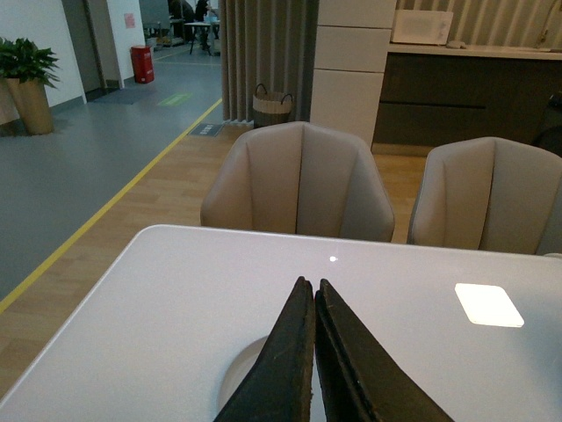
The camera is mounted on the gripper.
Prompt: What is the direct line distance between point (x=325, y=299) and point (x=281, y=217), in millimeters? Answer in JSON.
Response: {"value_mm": 839}

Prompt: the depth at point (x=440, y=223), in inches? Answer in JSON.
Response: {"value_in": 32.9}

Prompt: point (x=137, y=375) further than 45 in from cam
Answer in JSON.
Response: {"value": false}

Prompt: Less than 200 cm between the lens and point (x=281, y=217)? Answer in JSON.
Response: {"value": true}

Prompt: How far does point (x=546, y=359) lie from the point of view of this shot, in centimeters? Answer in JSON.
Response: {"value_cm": 50.1}

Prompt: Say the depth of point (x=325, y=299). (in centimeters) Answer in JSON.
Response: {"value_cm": 8.7}

